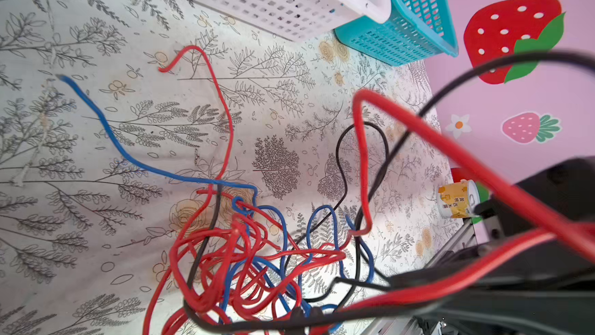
Operator: Is the pixel column number of the teal basket at (420, 32) higher than that of the image's centre column?
Robot: Yes
Operator: For the longest reach from an image edge to the teal basket at (420, 32), should the arm enter from the left or right edge?
Robot: Left
